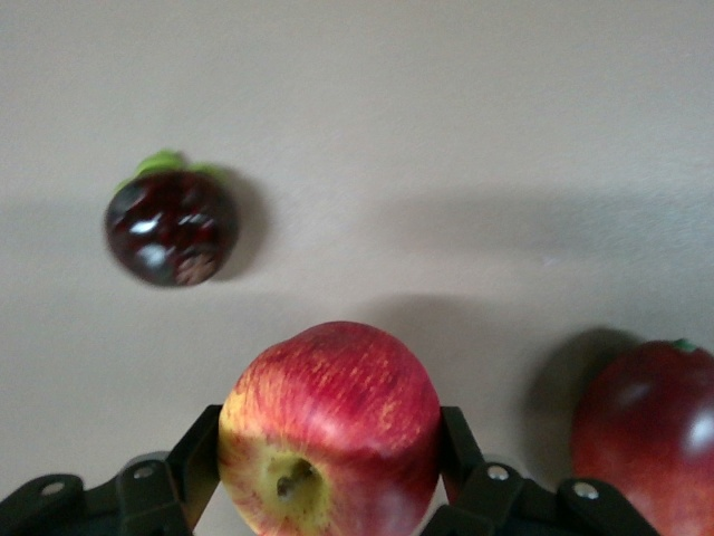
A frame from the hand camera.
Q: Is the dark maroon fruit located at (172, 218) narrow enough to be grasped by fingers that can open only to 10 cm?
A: Yep
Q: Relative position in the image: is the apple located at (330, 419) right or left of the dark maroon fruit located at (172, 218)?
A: right
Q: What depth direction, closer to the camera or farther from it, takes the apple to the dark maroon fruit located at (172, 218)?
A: farther
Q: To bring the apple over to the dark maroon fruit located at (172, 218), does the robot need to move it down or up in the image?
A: up
